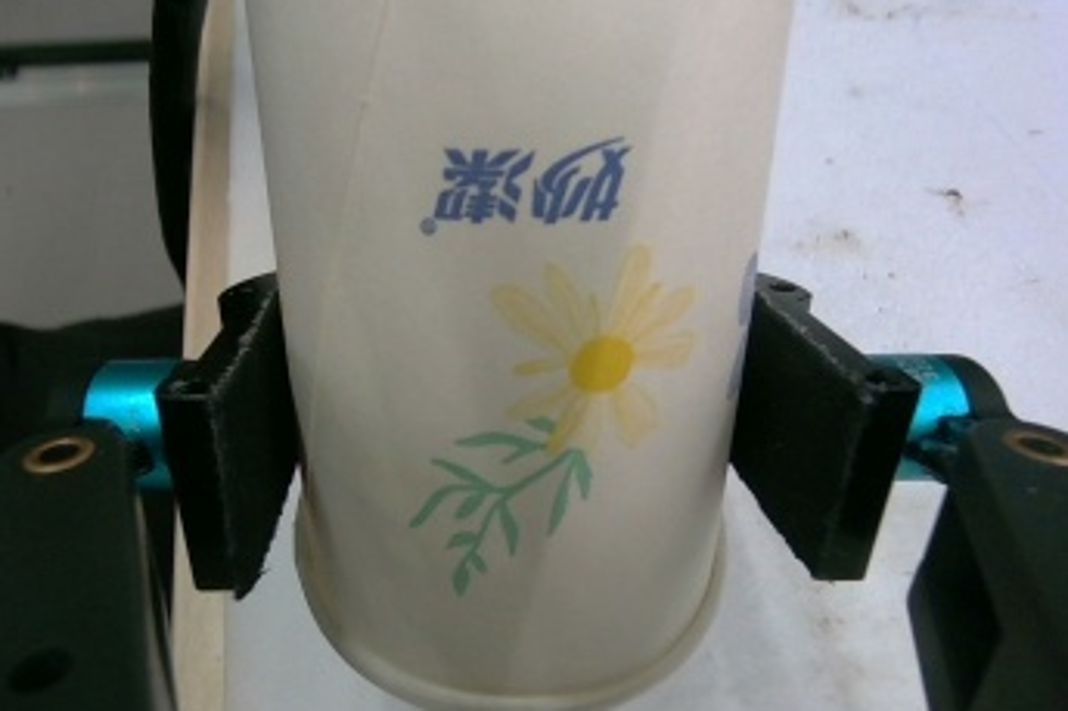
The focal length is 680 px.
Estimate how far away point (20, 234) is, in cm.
109.1
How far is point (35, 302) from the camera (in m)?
1.02
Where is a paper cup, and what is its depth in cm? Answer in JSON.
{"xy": [520, 128], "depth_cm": 6.5}
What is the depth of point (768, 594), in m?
0.17
